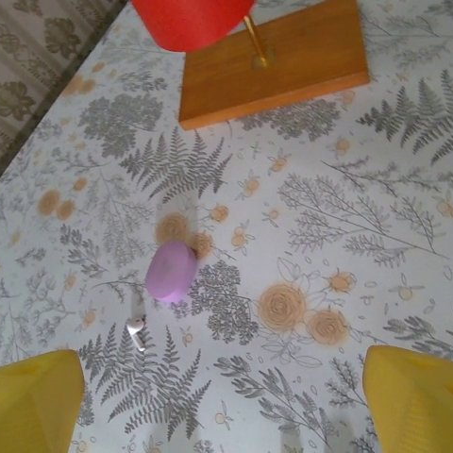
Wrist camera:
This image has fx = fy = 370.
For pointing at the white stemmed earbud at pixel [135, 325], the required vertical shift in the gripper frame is down.
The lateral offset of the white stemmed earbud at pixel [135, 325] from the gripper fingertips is 8.2 centimetres left.
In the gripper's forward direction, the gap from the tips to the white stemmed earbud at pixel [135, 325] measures 21.9 centimetres.
